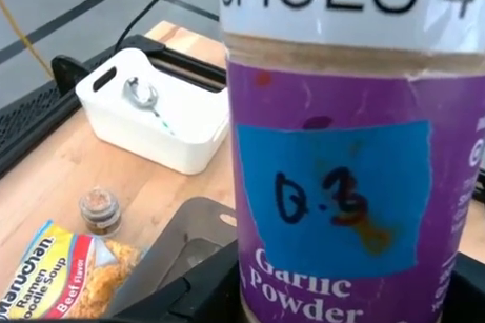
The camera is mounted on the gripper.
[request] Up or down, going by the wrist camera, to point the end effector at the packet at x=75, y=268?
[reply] Down.
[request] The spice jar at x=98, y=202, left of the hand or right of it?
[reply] Left.
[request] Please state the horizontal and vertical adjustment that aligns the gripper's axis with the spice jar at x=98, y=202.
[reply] Left by 238 millimetres, then down by 99 millimetres.
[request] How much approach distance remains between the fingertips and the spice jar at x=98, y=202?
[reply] 264 millimetres.
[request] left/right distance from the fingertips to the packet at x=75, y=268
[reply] Left by 235 millimetres.
